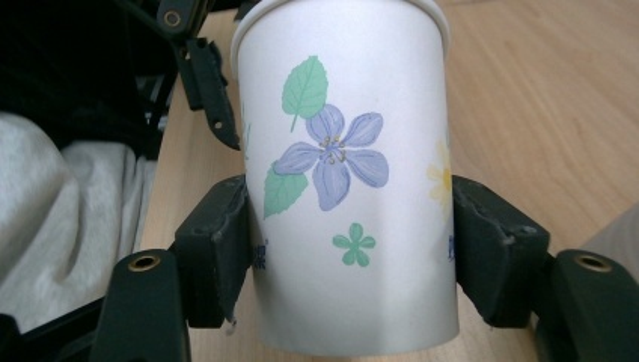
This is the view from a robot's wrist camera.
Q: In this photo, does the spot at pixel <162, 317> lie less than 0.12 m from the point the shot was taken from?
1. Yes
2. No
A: 1
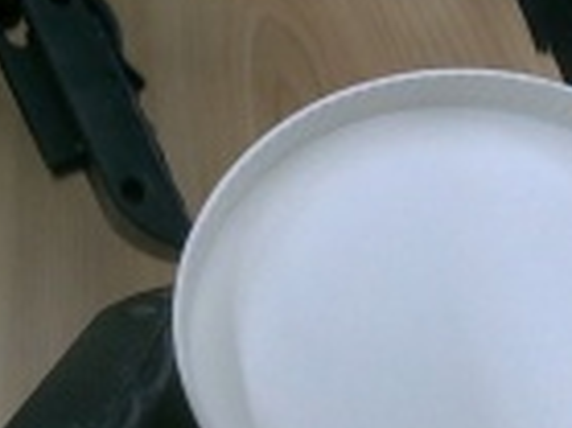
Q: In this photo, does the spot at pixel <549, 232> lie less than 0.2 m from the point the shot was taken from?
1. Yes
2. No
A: 1
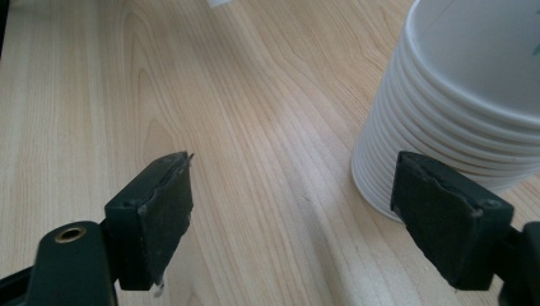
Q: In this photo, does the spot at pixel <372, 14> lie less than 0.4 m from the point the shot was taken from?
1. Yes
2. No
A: 1
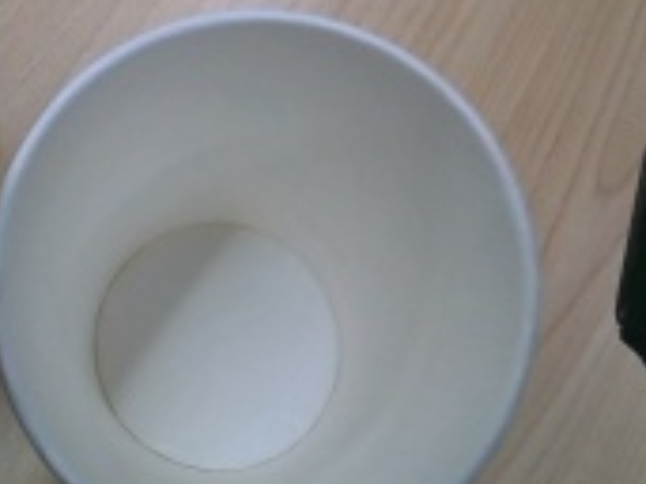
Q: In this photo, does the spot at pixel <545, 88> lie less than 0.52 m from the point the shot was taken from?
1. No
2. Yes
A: 2
